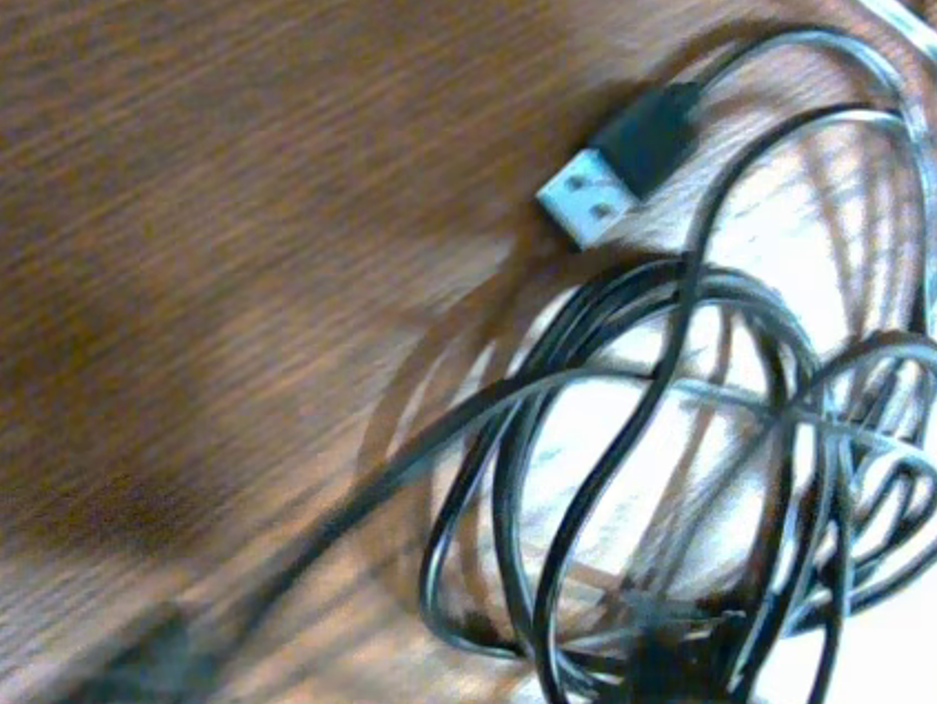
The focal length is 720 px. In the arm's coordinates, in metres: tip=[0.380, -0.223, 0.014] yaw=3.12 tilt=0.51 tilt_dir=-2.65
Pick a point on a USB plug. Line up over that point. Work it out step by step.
USB plug: pixel (618, 169)
Where the gripper would land: (347, 562)
Gap right in the picture ≈ 0.047 m
Gap up in the picture ≈ 0.064 m
Picture right, in the arm's axes = (cos(yaw), sin(yaw)) = (cos(3.12), sin(3.12)) = (-1.000, 0.022)
Picture up, in the arm's axes = (-sin(yaw), cos(yaw)) = (-0.022, -1.000)
Move = gap right × picture right + gap up × picture up = 0.047 × (-1.000, 0.022) + 0.064 × (-0.022, -1.000) = (-0.048, -0.063) m
Target = tip + move = (0.380, -0.223) + (-0.048, -0.063) = (0.332, -0.286) m
Length of the move = √((-0.048)² + (-0.063)²) = 0.079 m
Lined up to begin with (within 0.02 m)? 0.079 ≥ 0.02, so no
